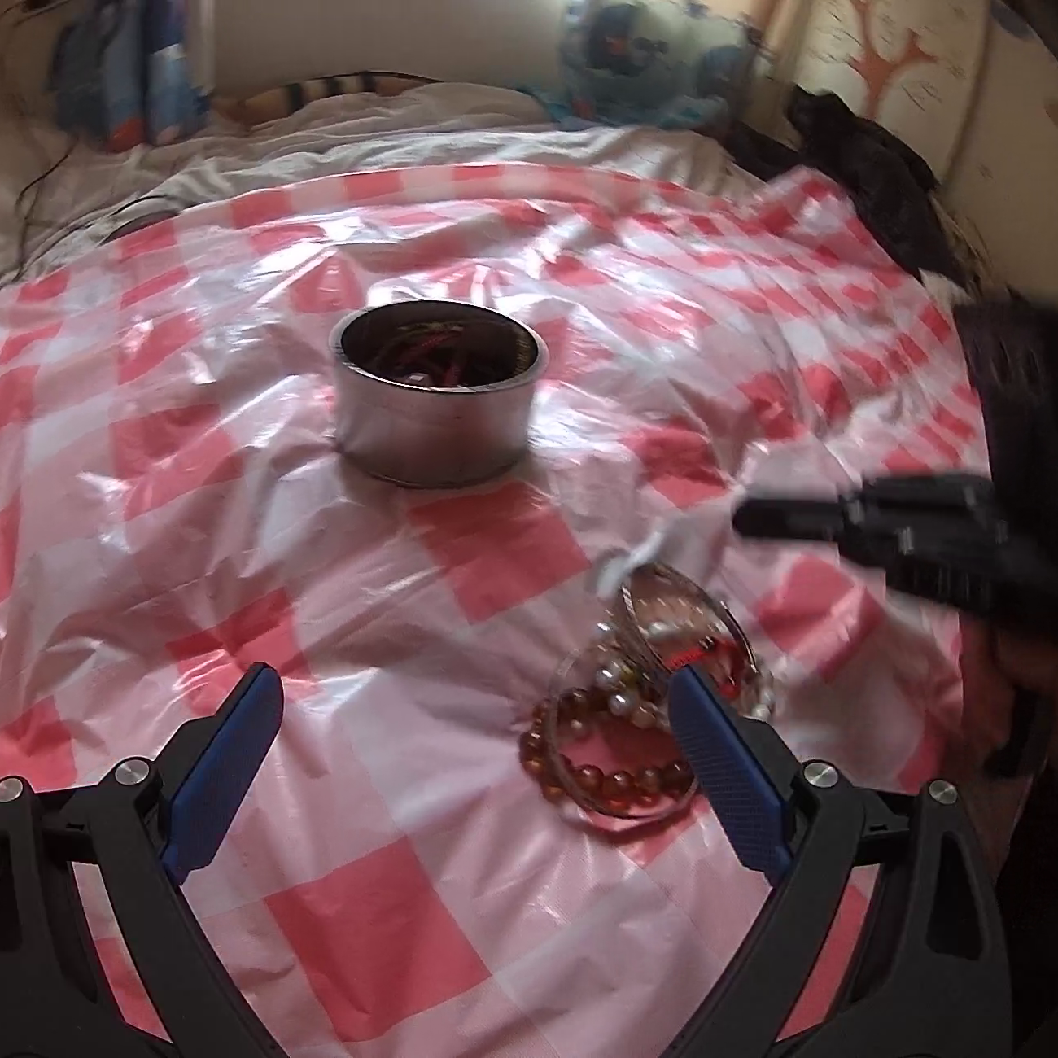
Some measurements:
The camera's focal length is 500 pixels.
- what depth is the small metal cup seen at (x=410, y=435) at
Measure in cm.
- Approximately 20.1 cm
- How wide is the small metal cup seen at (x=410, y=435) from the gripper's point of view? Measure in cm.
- Approximately 8.4 cm
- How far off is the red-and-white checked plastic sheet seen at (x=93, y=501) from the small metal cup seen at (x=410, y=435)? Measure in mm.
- Approximately 140 mm
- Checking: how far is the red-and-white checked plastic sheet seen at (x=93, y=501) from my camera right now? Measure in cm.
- Approximately 16.6 cm
